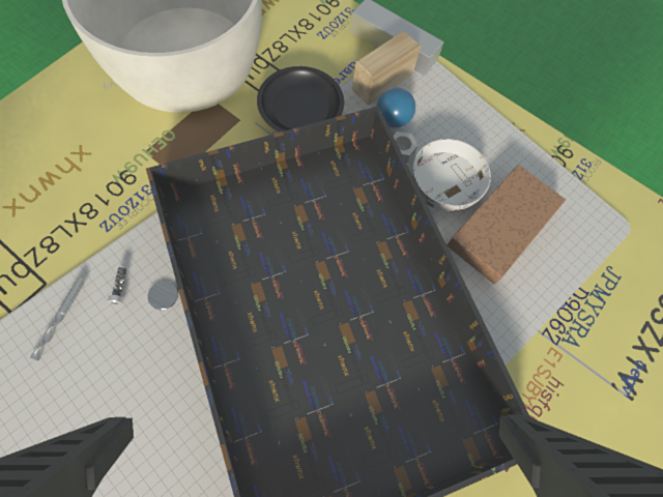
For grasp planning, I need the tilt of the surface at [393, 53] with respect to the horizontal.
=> 0 deg.
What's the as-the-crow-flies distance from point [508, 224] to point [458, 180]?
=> 7 centimeters.
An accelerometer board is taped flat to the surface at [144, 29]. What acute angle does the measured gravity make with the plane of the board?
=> 90 deg.
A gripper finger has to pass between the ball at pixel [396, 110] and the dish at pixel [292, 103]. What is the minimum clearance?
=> 3 centimeters.
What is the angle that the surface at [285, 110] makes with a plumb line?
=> 90 deg.
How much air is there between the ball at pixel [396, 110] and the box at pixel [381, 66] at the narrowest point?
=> 1 centimeter.
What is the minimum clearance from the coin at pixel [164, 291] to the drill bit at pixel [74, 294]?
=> 5 centimeters.
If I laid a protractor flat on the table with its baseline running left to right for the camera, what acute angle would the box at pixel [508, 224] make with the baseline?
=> 48 deg.
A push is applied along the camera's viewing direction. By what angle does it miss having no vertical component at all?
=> 67 deg.
